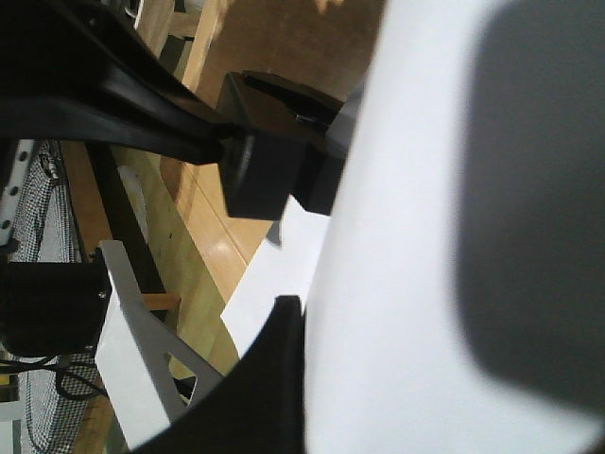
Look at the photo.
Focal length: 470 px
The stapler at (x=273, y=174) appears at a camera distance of 151 millimetres.
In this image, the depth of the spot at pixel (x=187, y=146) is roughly 154 millimetres.
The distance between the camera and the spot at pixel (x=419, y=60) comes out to 60 millimetres.
